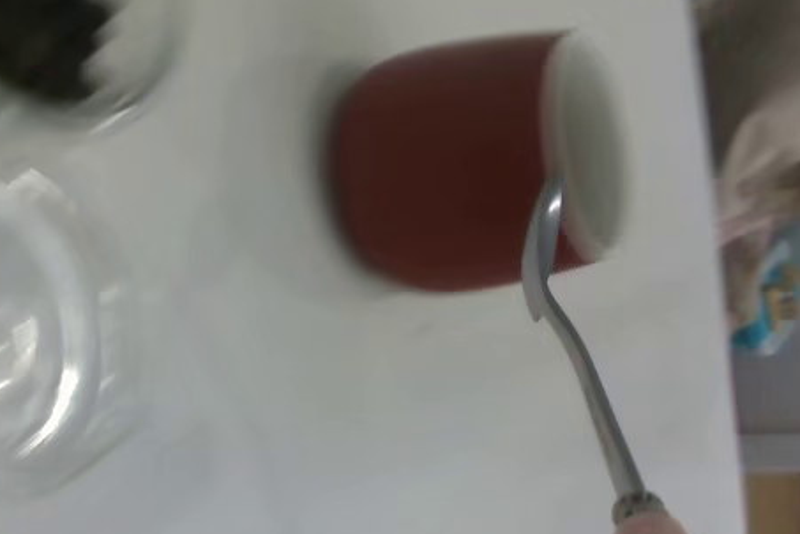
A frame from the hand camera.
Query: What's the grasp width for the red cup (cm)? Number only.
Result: 11.0
